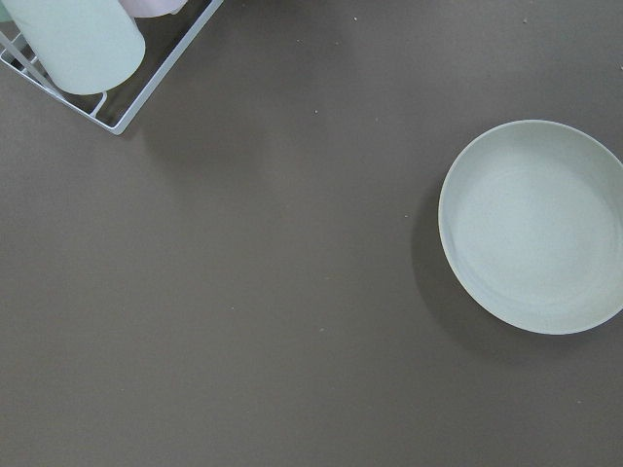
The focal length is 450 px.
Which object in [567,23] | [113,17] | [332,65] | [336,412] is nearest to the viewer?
[113,17]

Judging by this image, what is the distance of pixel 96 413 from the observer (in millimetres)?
377

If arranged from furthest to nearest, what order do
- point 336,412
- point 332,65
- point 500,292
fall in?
point 332,65 → point 500,292 → point 336,412

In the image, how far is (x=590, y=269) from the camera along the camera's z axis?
431mm

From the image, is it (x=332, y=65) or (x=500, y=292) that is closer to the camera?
(x=500, y=292)

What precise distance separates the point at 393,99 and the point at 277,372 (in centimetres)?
28.3

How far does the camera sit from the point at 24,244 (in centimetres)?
39.7

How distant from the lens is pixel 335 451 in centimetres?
38.6

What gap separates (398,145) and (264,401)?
0.268m

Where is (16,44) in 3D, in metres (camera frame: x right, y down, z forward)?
(-0.278, -0.181, 0.423)

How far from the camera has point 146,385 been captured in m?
0.384

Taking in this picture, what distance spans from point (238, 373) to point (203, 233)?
0.419 feet

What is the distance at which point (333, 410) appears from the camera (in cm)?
39.2

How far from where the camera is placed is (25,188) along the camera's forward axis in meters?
0.406

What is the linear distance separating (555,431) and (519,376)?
2.24 inches

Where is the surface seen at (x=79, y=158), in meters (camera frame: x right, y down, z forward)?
(-0.213, -0.072, 0.415)

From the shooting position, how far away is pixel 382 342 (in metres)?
0.406

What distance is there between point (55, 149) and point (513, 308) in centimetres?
44.5

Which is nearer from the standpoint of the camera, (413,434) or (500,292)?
(413,434)

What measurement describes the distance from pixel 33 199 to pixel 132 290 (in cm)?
12.2

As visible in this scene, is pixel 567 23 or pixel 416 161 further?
pixel 567 23

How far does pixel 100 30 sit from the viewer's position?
1.017ft

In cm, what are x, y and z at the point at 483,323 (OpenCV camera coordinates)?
(15.7, 8.0, 41.6)
